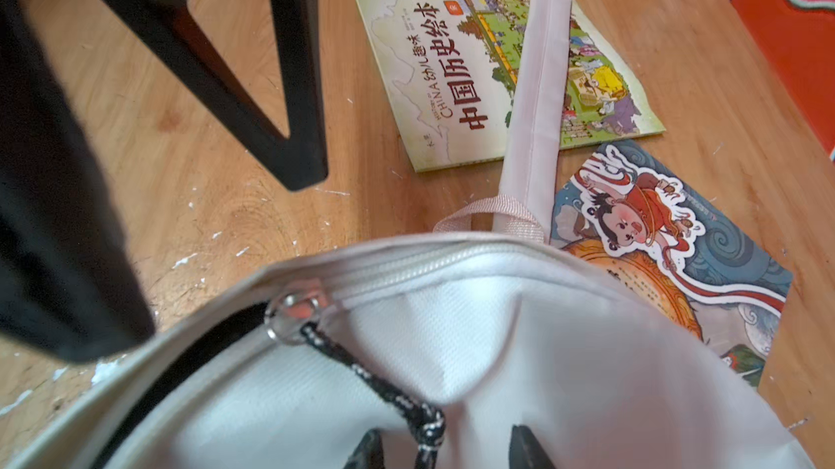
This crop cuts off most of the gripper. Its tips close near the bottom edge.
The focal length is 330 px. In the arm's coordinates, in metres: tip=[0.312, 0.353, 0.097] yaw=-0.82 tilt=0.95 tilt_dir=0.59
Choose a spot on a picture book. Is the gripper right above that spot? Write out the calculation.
Picture book: at (632, 220)
Going straight down, the gripper lands at: (443, 445)
Error right in the image ≈ 0.159 m
Error up in the image ≈ 0.132 m
Image right, in the arm's axes = (cos(yaw), sin(yaw)) = (cos(-0.82), sin(-0.82)) = (0.682, -0.731)
Image up, in the arm's axes = (-sin(yaw), cos(yaw)) = (0.731, 0.682)
Move = error right × image right + error up × image up = 0.159 × (0.682, -0.731) + 0.132 × (0.731, 0.682) = (0.205, -0.026) m
New position = tip + move = (0.312, 0.353) + (0.205, -0.026) = (0.517, 0.327) m
Length of the move = √(0.205² + (-0.026)²) = 0.207 m
Lined up (within 0.02 m)? 0.207 ≥ 0.02, so no
